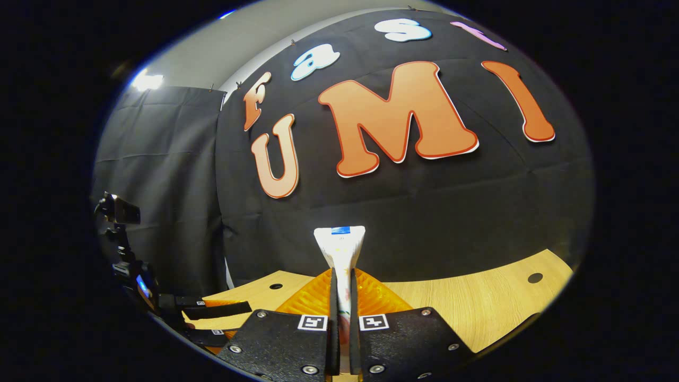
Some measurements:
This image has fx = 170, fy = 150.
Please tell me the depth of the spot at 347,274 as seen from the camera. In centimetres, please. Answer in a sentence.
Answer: The camera sees the spot at 347,274 at a depth of 12.1 centimetres.
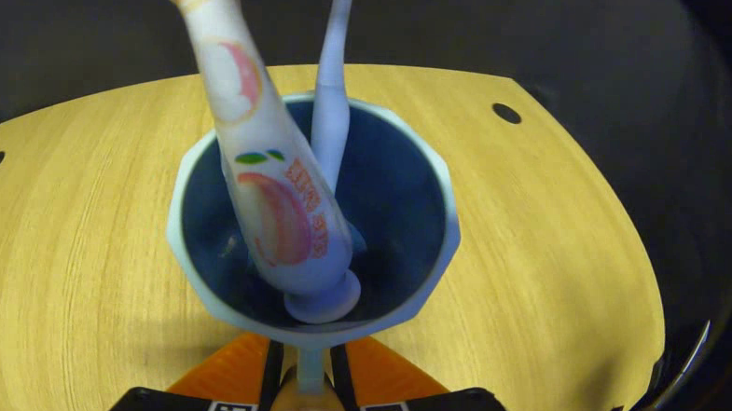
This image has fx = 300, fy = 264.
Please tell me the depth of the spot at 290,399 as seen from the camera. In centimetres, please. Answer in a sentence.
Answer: The camera sees the spot at 290,399 at a depth of 7.0 centimetres.
